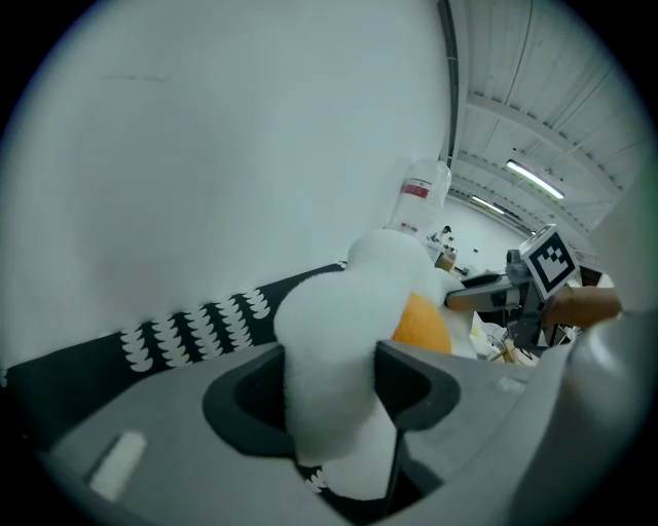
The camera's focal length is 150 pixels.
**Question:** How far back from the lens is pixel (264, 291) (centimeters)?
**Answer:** 36.1 centimeters

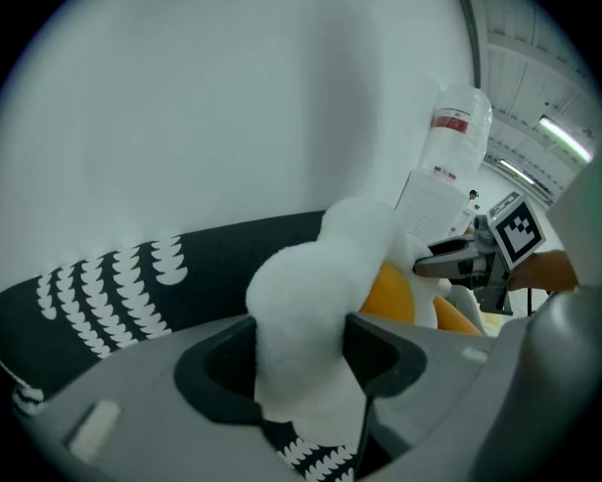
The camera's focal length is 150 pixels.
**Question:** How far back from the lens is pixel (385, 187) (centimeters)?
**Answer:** 48.0 centimeters

